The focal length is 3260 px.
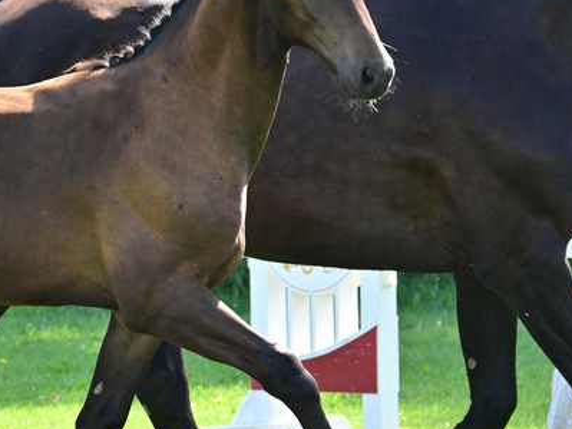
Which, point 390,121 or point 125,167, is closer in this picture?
point 125,167

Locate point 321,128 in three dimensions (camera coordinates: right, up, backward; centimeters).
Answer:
(12, 28, -1076)

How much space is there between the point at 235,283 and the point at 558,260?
10.0 m

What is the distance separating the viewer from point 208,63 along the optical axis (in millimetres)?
9025

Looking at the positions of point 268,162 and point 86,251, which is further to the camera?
point 268,162

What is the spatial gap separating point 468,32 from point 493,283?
88 cm

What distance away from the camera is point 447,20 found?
424 inches

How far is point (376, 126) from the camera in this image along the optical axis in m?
10.6

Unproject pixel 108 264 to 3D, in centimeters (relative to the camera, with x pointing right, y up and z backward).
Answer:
(-49, -14, -892)

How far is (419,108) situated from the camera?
10534 millimetres

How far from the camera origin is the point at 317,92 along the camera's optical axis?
428 inches

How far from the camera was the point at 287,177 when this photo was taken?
425 inches

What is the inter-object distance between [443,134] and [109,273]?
1874mm

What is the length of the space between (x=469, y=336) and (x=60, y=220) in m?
2.56

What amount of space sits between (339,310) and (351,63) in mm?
6310

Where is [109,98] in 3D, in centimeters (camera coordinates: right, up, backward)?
(-50, 33, -920)

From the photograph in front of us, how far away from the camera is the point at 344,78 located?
8233 mm

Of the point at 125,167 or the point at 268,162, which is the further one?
the point at 268,162

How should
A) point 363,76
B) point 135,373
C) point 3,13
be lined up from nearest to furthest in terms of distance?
point 363,76, point 135,373, point 3,13

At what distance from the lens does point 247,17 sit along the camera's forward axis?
29.4 ft

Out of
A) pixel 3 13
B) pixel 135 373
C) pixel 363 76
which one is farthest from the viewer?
pixel 3 13

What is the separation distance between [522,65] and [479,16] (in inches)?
12.9

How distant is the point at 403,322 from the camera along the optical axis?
1984cm
